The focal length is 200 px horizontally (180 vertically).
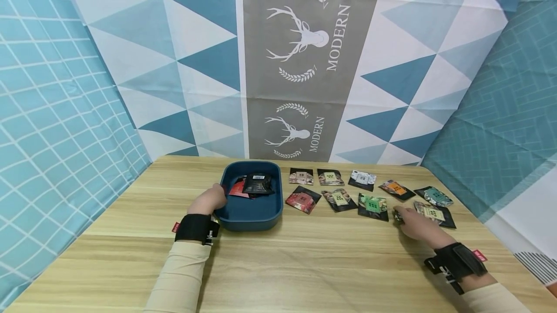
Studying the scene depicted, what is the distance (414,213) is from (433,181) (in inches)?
12.13

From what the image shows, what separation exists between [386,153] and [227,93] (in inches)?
23.20

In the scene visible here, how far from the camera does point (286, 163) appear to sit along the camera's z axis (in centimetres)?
75.0

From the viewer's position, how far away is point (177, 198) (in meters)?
0.56

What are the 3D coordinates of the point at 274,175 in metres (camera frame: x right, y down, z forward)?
(-0.027, 0.068, 0.653)

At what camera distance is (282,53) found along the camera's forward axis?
1.719ft

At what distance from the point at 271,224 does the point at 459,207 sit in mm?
548

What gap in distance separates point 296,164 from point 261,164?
16.0 cm

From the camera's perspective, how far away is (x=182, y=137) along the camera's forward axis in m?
0.69

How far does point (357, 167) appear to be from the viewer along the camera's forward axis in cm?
73.8

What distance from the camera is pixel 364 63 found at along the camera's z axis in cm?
53.4

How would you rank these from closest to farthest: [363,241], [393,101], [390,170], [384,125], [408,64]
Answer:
1. [363,241]
2. [408,64]
3. [393,101]
4. [384,125]
5. [390,170]

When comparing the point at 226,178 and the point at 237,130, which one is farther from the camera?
the point at 237,130

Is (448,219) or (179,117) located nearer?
(448,219)

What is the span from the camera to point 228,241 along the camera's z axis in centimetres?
46.1

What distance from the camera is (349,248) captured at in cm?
46.5

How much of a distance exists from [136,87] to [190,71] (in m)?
0.17

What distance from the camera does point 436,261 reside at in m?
0.39

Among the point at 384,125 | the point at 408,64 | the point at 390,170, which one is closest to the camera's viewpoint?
the point at 408,64

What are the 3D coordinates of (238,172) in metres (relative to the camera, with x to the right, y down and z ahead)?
(-0.139, 0.056, 0.623)

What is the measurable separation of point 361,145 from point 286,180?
296 millimetres

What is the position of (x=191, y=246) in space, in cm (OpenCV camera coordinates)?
(-15.6, 17.0, 34.3)

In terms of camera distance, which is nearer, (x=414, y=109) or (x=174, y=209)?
(x=174, y=209)
